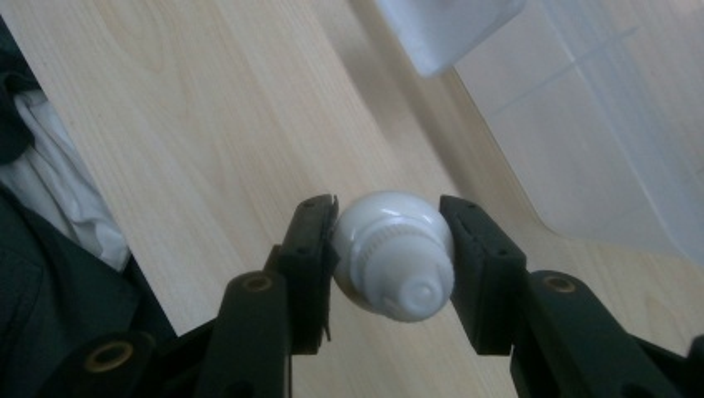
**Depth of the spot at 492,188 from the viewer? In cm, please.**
21 cm.

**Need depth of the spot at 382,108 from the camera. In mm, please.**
209 mm.

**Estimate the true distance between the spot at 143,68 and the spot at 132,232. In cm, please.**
9 cm.

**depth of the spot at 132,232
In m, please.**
0.20 m.

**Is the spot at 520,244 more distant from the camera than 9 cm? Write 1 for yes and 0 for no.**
1

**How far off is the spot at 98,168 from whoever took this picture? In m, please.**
0.20 m.

